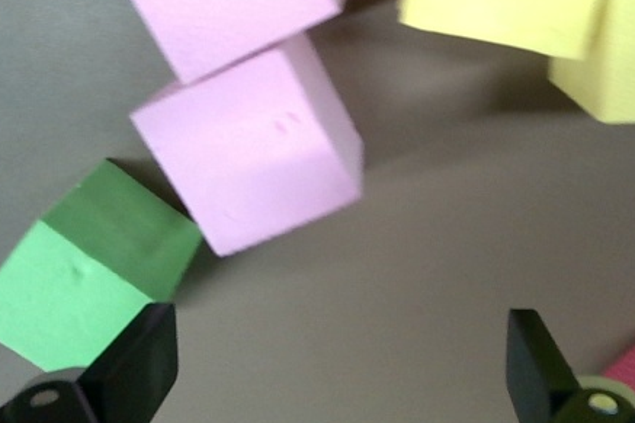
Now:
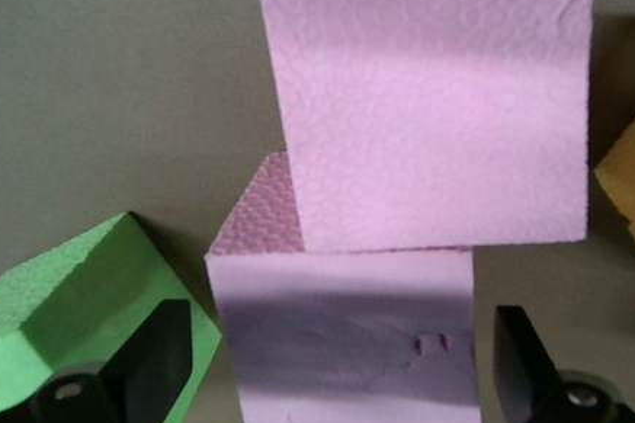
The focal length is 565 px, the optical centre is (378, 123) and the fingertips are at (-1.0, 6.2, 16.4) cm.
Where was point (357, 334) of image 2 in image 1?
[241, 134]
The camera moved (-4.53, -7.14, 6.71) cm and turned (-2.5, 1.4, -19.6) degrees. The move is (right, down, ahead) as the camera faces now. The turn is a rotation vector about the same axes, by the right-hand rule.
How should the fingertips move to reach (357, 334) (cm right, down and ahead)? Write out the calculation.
In image 1: (241, 134)
Lens distortion: small
With the camera's turn undone = (241, 134) rotated by (2.5, -1.4, 19.6) degrees = (235, 60)
Shift in y = 60 - 334 = -274 px
Pixels from centre = 60 - 123 = -63 px
Depth = (focal length * move down - pixels from centre * move ahead) / shift = (565 * (-7.14) - (-63) * 6.71) / (-274) = (-4034.1 - (-422.73)) / (-274) = -3611.37 / (-274) = 13.2 cm
Right of the camera = (x - centre x) * depth / focal length = (357 - 378) * 13.2 / 565 = -0.5 cm
Down from the camera = (y - centre y) * depth / focal length = (334 - 123) * 13.2 / 565 = 4.9 cm
From the fingertips = (right, down, depth) - fingertips = (-0.5, 4.9, 13.2) - (-1.0, 6.2, 16.4) = (0.5, -1.3, -3.2) cm
Between the fingers? maybe
